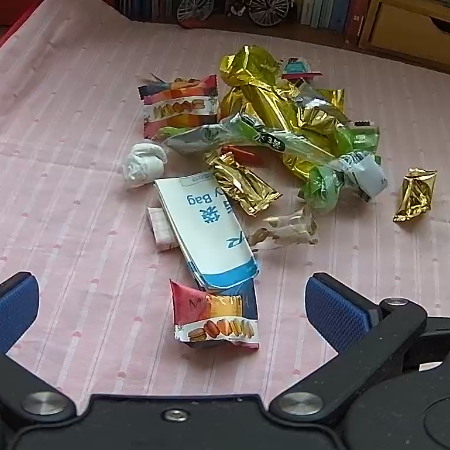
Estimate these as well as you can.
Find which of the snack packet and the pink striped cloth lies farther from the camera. The pink striped cloth
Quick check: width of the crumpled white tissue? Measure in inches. 2 in
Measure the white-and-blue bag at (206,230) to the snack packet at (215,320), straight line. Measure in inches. 4 in
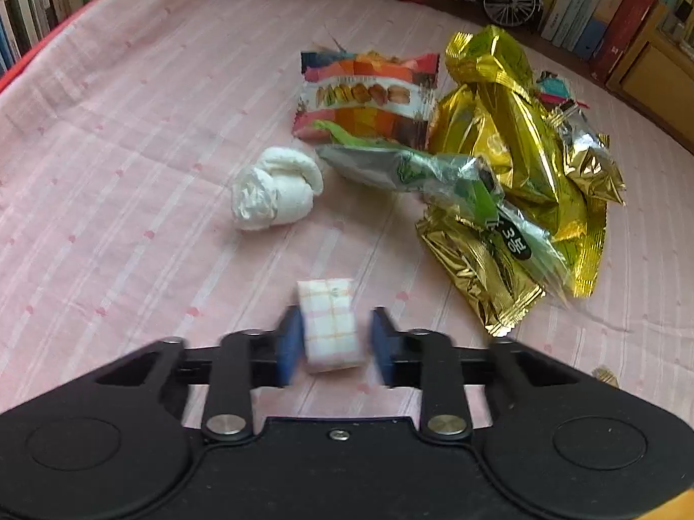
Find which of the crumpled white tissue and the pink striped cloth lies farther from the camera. The pink striped cloth
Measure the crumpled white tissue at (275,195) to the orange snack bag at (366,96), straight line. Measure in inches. 3 in
